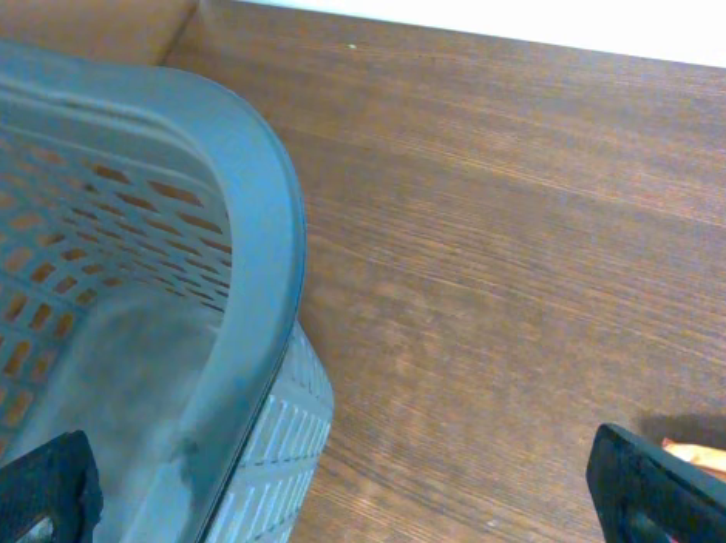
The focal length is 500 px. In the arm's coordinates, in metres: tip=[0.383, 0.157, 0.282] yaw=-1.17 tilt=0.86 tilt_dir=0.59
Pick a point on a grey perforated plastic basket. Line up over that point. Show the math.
Grey perforated plastic basket: at (64, 178)
Spot straight below the gripper: (430, 474)
Error right in the image ~ -0.155 m
Error up in the image ~ 0.131 m
Image right, in the arm's axes = (cos(yaw), sin(yaw)) = (cos(-1.17), sin(-1.17)) = (0.390, -0.921)
Image up, in the arm's axes = (-sin(yaw), cos(yaw)) = (0.921, 0.390)
Move = error right * image right + error up * image up = -0.155 * (0.390, -0.921) + 0.131 * (0.921, 0.390) = (0.060, 0.194) m
New position = tip + move = (0.383, 0.157) + (0.060, 0.194) = (0.443, 0.351) m
Length of the move = sqrt(0.060**2 + 0.194**2) = 0.203 m
Lined up to begin with (within 0.02 m)? 0.203 >= 0.02, so no
